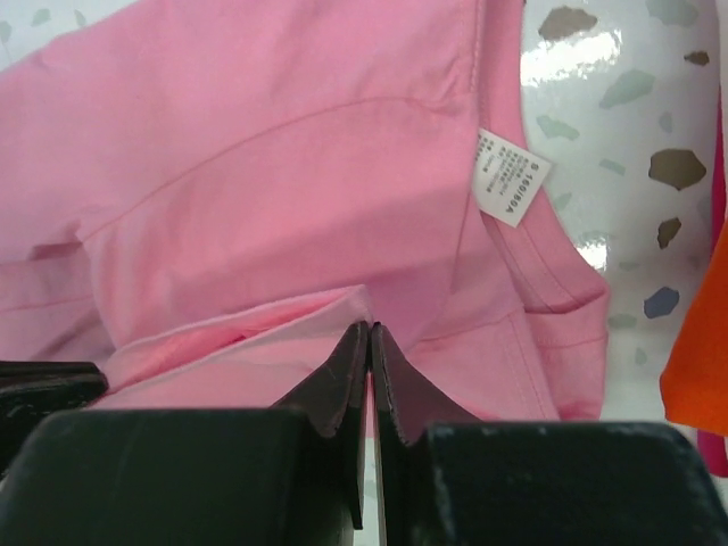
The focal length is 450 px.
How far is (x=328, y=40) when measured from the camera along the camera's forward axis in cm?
19.5

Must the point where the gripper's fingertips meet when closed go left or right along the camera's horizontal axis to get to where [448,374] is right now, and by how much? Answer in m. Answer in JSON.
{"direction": "right", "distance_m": 0.037}

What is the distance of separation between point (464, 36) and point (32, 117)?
8.95 inches

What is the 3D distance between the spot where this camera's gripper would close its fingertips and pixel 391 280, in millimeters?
69

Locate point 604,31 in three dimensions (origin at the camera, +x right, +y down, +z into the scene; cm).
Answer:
(9.1, -9.7, 17.3)

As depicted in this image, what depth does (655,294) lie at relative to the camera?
19.5 cm

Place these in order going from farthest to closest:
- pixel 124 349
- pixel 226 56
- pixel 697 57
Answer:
pixel 124 349
pixel 226 56
pixel 697 57

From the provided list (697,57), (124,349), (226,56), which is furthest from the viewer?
(124,349)

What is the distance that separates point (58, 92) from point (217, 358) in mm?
158

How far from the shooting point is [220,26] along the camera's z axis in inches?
7.88

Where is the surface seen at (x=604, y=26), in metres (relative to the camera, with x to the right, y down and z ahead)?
(0.090, -0.099, 0.173)

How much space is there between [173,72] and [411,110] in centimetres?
11.7

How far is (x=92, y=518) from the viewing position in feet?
0.10

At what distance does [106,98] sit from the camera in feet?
0.73

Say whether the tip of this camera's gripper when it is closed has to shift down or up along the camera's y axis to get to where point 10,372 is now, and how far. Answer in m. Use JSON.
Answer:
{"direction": "down", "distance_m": 0.023}

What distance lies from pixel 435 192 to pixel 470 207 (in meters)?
0.02

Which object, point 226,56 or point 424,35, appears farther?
point 226,56

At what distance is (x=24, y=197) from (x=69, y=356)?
0.324 ft

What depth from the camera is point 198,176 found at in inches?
8.92

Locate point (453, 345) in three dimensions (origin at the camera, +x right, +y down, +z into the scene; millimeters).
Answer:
(37, 30, 209)

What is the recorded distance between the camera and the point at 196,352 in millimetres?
229

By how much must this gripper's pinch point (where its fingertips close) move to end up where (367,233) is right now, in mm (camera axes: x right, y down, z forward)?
(-1, -40, 67)

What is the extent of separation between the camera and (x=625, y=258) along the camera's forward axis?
194mm

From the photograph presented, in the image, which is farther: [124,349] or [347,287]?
[124,349]

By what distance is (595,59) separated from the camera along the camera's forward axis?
176mm

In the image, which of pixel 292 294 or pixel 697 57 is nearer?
pixel 697 57
